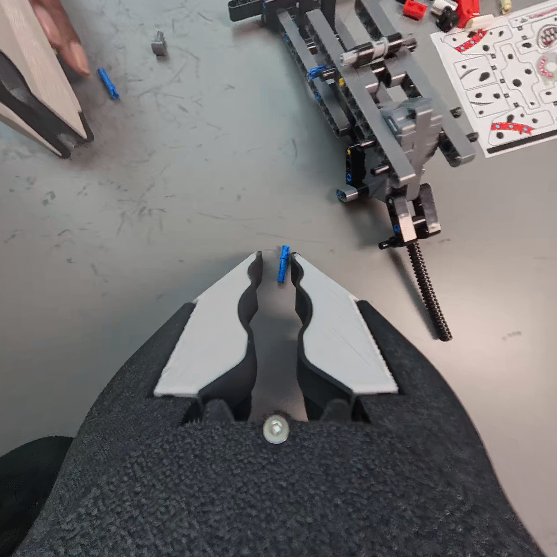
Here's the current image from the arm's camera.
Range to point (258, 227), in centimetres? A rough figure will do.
16
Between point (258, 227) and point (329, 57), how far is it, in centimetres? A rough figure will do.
10
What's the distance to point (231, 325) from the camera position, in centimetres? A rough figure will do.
8
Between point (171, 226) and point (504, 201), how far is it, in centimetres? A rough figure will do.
23
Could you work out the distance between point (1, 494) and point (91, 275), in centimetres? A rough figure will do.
12
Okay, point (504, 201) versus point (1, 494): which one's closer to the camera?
point (1, 494)
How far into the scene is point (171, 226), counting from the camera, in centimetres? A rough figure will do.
16
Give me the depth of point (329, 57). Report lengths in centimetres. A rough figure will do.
13
